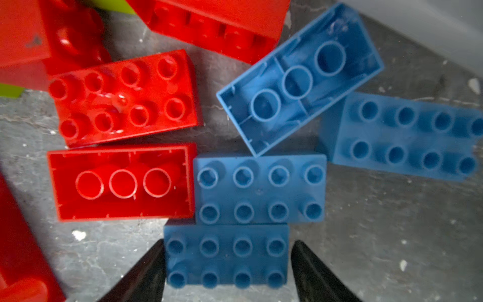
Which edge of the image, right or left, should be trimmed inward to remove the blue studded plastic brick at (327, 60) while keeping the stud-up blue brick at (247, 189)?

right

If every pixel's x is replaced by the image width minus x, which side of the blue studded plastic brick at (327, 60) does the stud-up blue brick at (247, 189) land on, right or left?

right

